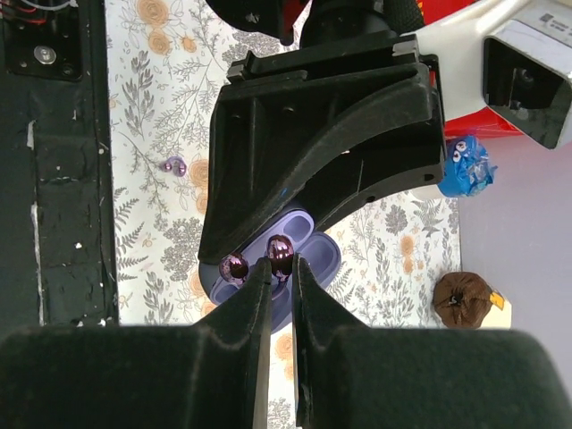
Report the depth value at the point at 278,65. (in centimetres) Estimated at 16.5 centimetres.
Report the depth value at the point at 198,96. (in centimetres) Estimated at 47.5 centimetres.
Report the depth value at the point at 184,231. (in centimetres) Estimated at 46.2 centimetres.
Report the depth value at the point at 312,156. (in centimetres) Estimated at 14.8 centimetres.
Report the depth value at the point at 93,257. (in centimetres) Estimated at 40.8 centimetres.
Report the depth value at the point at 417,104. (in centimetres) Estimated at 13.4 centimetres.
